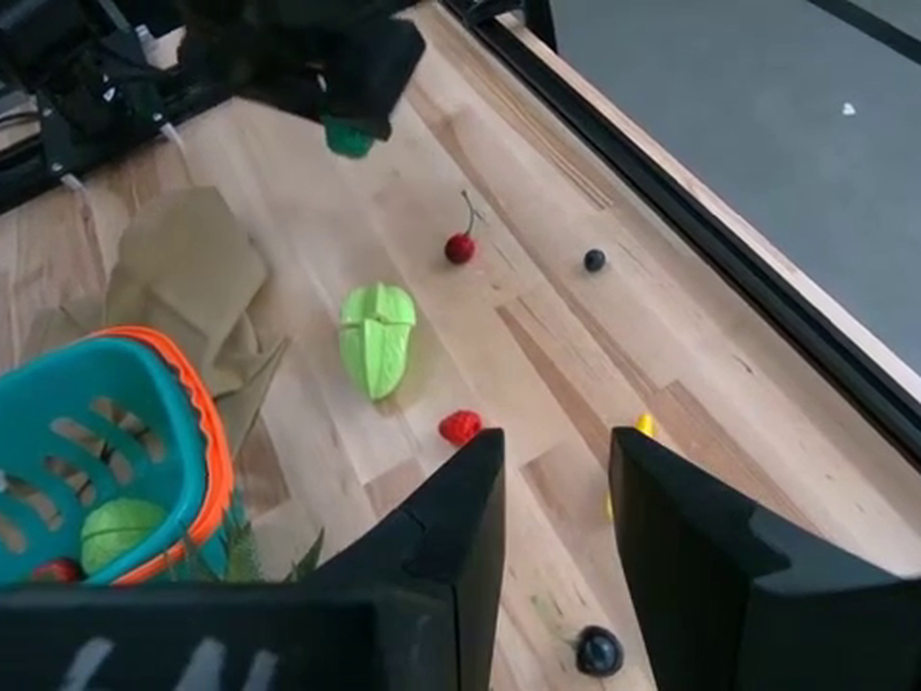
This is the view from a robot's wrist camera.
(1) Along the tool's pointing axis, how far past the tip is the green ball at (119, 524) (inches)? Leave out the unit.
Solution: 8.2
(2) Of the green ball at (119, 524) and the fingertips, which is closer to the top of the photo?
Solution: the fingertips
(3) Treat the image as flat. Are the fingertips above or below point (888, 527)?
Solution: above
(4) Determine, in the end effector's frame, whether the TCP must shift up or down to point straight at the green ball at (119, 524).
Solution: down
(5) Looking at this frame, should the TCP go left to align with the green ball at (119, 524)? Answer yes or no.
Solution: yes
